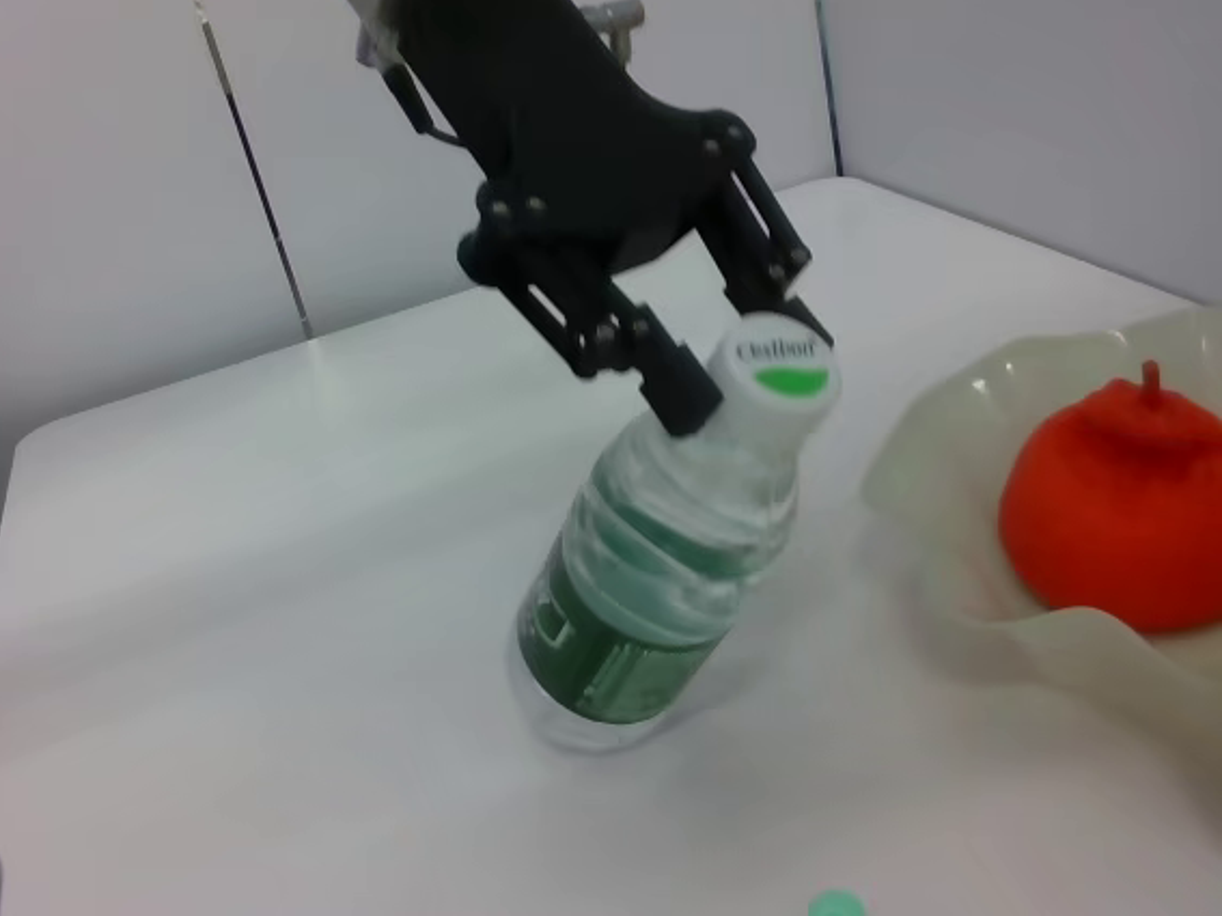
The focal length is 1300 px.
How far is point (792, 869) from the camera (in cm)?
37.9
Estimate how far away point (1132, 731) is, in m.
0.398
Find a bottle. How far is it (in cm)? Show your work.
Pixel: (677, 522)
Endpoints: (590, 477), (752, 582)
Span in the image = √((752 − 590)² + (582 − 477)²) = 193 px
Physical span ≈ 5.6 cm
Distance = focal length × physical span / span in the image = 1300 × 5.6 / 193 = 37.7 cm
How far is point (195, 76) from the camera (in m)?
0.806
